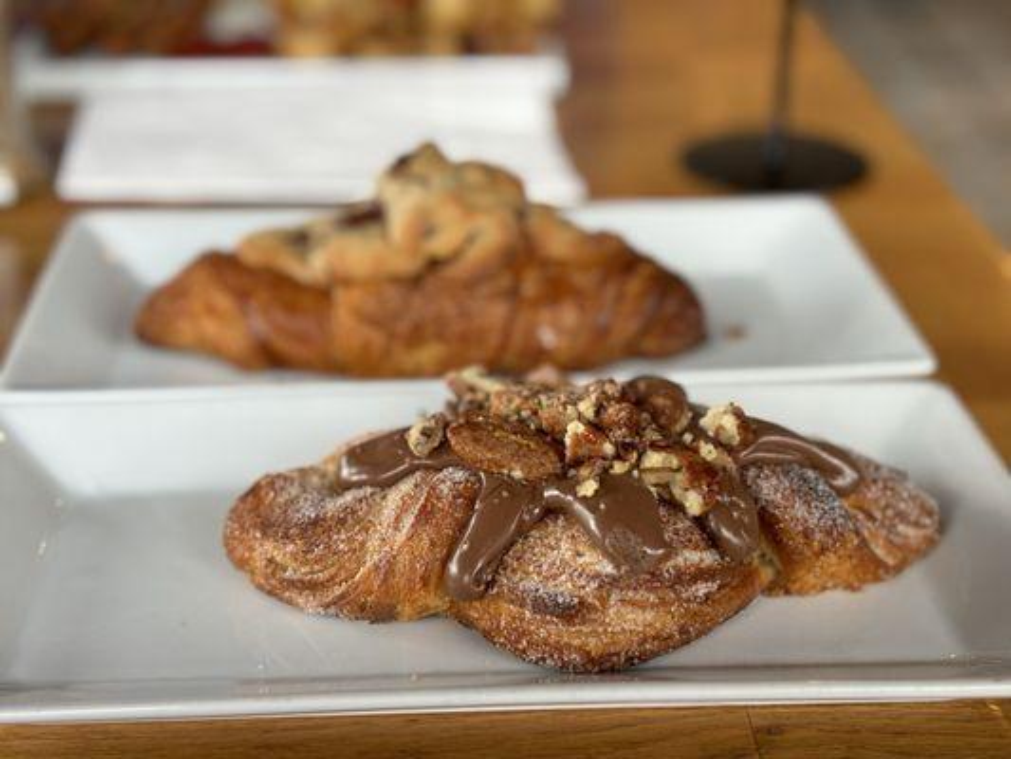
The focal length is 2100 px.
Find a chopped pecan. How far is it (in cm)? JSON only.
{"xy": [662, 403], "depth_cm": 50.0}
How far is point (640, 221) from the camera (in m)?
0.697
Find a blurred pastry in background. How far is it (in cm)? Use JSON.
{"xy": [425, 285], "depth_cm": 61.8}
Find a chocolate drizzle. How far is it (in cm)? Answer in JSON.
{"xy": [602, 503], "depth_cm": 47.3}
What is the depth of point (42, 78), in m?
0.846
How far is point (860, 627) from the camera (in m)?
0.492
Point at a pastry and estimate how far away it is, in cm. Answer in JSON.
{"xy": [577, 518], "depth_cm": 47.5}
